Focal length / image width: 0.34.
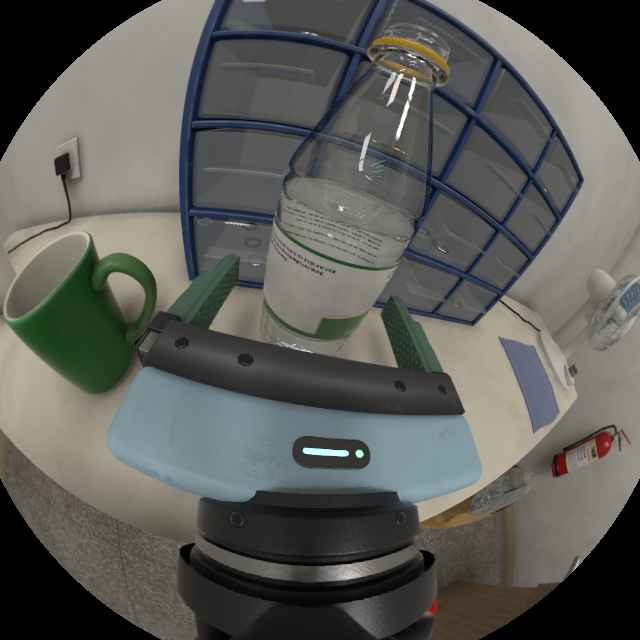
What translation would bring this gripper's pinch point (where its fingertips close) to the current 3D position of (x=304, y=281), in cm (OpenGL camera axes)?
(-0.3, -0.8, 6.5)

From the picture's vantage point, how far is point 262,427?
0.144 feet

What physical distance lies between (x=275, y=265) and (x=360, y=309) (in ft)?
0.145

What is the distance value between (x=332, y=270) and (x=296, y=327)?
40 millimetres

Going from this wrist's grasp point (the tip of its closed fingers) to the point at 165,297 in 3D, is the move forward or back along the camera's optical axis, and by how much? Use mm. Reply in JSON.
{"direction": "forward", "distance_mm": 19}

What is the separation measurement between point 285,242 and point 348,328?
55 millimetres

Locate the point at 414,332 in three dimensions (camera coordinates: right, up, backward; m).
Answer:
(0.057, -0.007, -0.120)

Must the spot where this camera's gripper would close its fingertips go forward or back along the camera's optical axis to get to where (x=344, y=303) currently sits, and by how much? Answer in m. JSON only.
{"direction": "back", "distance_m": 0.058}

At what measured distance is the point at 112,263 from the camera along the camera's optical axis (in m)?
0.076

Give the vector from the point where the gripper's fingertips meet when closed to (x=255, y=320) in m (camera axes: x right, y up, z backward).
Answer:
(-0.054, -0.024, -0.034)

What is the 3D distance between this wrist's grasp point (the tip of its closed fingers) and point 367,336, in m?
0.088

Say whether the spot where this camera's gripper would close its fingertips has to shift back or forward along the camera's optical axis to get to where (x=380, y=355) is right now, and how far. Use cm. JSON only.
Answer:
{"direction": "forward", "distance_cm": 4.8}

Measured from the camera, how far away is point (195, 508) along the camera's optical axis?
0.264 feet

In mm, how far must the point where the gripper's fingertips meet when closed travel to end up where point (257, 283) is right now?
82

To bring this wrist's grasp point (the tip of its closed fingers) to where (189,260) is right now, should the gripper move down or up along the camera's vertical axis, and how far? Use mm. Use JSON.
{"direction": "up", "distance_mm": 32}

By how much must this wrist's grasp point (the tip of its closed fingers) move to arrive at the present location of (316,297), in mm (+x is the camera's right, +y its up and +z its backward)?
(2, -15, 61)

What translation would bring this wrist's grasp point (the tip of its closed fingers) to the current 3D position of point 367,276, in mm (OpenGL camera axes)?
(22, -7, 69)

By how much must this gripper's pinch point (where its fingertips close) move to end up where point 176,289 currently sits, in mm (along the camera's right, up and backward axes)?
(-139, 6, -29)

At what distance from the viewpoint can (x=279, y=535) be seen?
23 mm

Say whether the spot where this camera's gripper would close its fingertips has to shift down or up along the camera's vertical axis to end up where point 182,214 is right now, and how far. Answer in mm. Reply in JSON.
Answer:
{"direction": "up", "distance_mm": 62}
